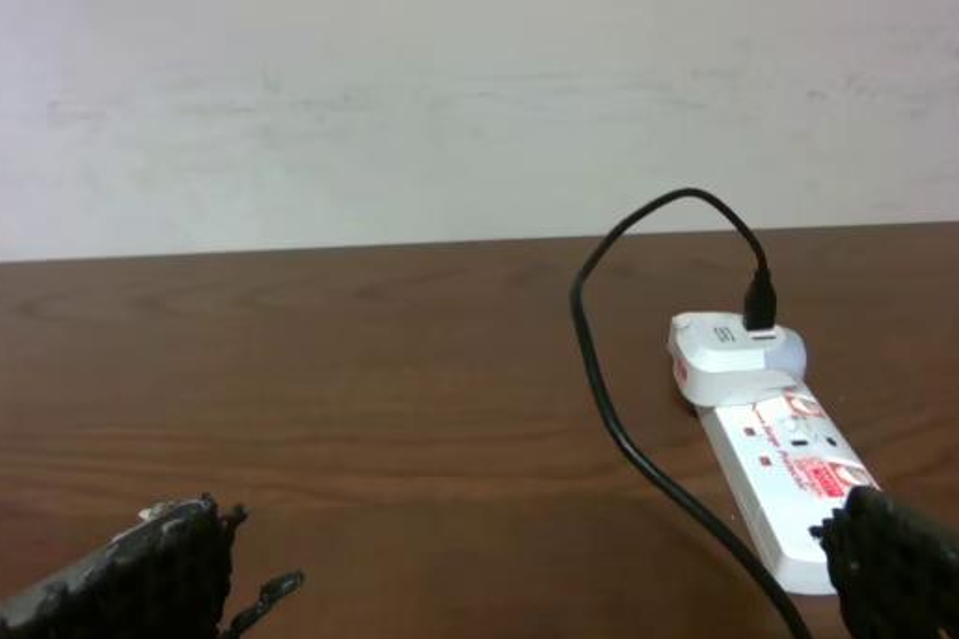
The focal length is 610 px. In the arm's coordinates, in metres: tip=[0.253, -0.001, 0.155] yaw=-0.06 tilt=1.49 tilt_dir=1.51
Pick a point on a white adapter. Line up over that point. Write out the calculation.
White adapter: pixel (729, 354)
Going straight down, the gripper lands: below the image
Gap right in the image ≈ 0.110 m
Gap up in the image ≈ 0.221 m
Image right, in the arm's axes = (cos(yaw), sin(yaw)) = (cos(-0.06), sin(-0.06)) = (0.998, -0.060)
Image up, in the arm's axes = (-sin(yaw), cos(yaw)) = (0.060, 0.998)
Move = gap right × image right + gap up × image up = 0.110 × (0.998, -0.060) + 0.221 × (0.060, 0.998) = (0.123, 0.214) m
Target = tip + move = (0.253, -0.001) + (0.123, 0.214) = (0.376, 0.213) m
Length of the move = √(0.123² + 0.214²) = 0.247 m
Lined up before moving (within 0.02 m)? 0.247 ≥ 0.02, so no
